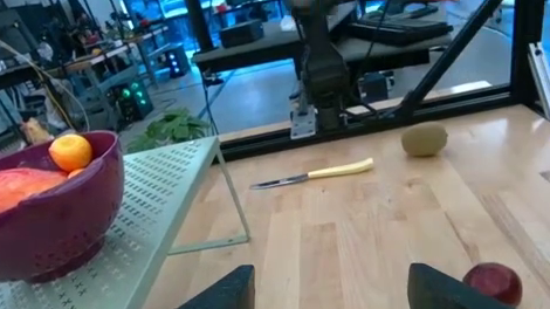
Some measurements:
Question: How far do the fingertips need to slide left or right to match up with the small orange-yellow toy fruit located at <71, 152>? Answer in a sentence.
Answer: Seen from the wrist camera, the small orange-yellow toy fruit located at <71, 152> is offset from the fingertips by 19.2 cm left.

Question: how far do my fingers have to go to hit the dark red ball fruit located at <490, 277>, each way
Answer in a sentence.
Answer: Using the gripper's own axes, the move from the fingertips to the dark red ball fruit located at <490, 277> is 16.1 cm right, 11.2 cm down and 19.3 cm forward.

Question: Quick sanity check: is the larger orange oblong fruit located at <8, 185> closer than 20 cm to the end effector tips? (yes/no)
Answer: no

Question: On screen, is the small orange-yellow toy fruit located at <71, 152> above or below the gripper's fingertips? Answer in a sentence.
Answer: The small orange-yellow toy fruit located at <71, 152> appears above the gripper's fingertips in the image.

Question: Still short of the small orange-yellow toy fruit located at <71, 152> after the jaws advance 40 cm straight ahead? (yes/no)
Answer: no

